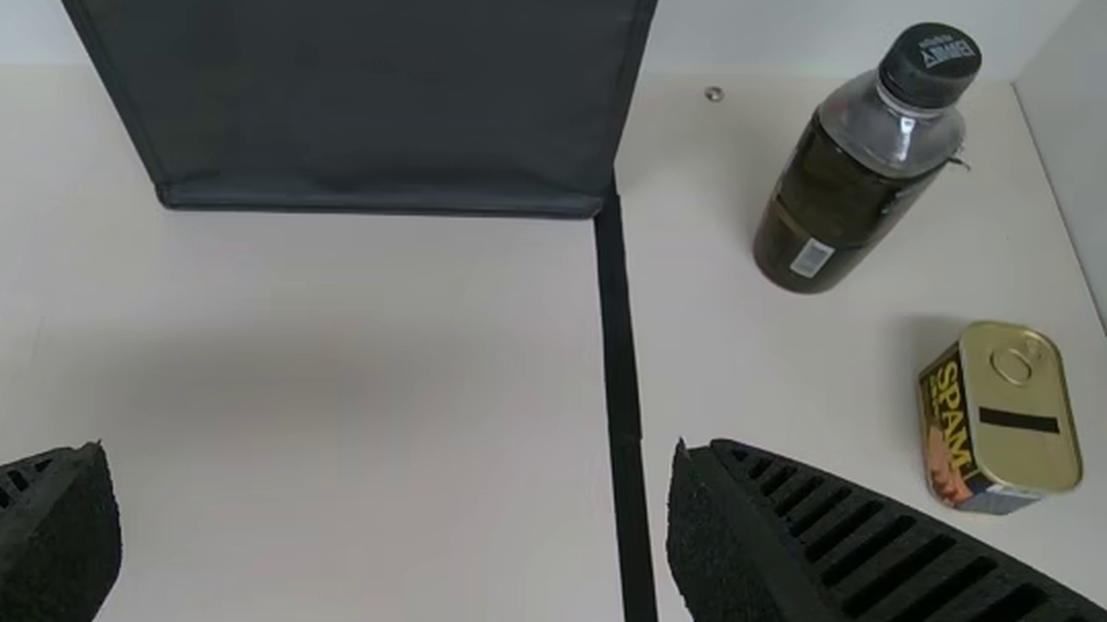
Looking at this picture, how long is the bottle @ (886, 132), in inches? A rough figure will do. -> 6 inches
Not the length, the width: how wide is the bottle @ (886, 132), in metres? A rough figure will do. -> 0.07 metres
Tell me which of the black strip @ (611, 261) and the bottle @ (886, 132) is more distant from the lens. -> the black strip
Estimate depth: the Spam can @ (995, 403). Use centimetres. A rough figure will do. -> 44 centimetres
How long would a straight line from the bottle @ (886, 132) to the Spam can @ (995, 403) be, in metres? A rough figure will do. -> 0.16 metres
